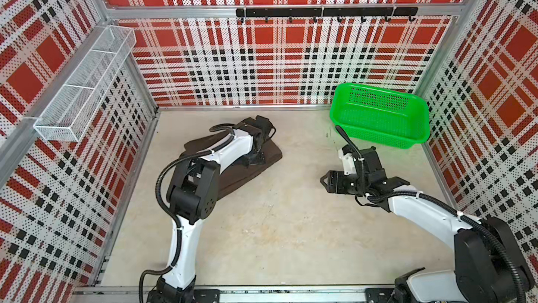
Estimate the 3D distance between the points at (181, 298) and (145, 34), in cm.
87.6
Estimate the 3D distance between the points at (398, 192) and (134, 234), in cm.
81.0
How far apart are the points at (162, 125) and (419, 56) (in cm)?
110.1
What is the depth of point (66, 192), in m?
0.76
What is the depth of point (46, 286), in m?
0.68
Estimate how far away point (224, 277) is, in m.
0.80
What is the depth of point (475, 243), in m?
0.43
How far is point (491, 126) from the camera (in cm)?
83.2
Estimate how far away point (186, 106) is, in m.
1.33
